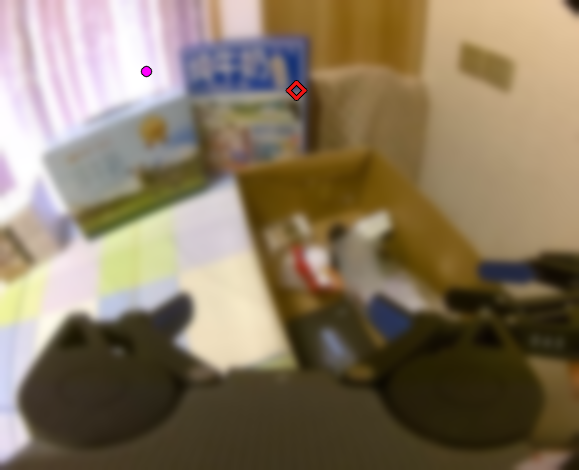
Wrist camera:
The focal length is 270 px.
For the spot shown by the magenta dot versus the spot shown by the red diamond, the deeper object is the spot shown by the magenta dot.
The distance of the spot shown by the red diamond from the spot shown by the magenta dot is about 1.021m.
